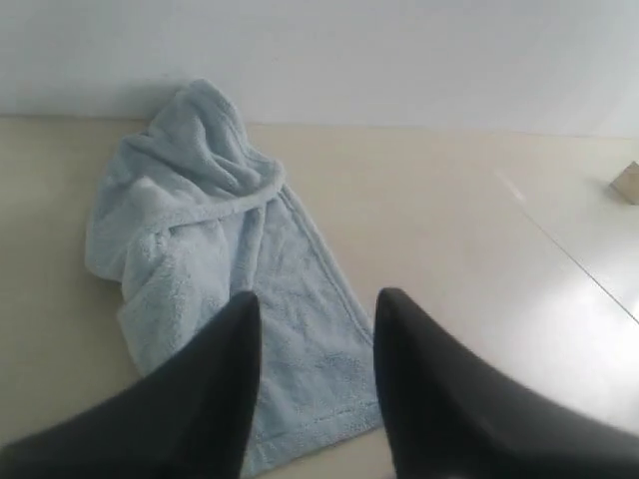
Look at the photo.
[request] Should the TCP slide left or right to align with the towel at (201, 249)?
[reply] left
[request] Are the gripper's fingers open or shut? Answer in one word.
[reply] Open
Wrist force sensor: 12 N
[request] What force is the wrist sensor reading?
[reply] 12 N
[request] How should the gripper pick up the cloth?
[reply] Pinch a raised fold gently and lift slowly so that it doesn't slip out.
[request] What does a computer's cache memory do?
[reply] It keeps often-used data close at hand so the processor can get to it faster.
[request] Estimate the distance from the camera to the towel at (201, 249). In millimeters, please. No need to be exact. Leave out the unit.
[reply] 455
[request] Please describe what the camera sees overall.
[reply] A pale blue cloth lies partly bunched up on a beige tabletop, with a plain light grey surface behind it. Two dark gripper fingers reach in from the bottom of the view. Part of a tan, blocky object shows at the right edge.
